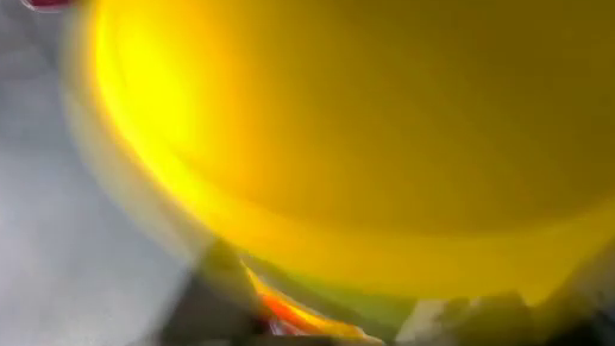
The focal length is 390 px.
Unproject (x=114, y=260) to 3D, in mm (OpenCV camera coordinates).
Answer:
(-117, 54, 243)

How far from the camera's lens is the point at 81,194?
0.877ft

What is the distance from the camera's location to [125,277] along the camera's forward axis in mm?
238

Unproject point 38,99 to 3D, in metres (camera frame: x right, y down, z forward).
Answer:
(-0.208, -0.057, 0.311)

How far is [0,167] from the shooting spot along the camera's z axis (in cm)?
27.9

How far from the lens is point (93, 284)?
236 millimetres

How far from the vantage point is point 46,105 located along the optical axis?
1.010 feet

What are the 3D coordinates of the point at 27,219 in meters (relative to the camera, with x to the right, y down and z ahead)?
(-0.179, 0.030, 0.259)

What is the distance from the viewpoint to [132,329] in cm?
22.3

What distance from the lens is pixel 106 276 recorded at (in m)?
0.239

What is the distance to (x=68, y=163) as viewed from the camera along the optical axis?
0.280 meters

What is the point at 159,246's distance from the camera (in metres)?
0.247

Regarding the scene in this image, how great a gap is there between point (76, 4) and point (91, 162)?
181 mm

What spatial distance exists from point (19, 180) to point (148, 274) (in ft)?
0.395
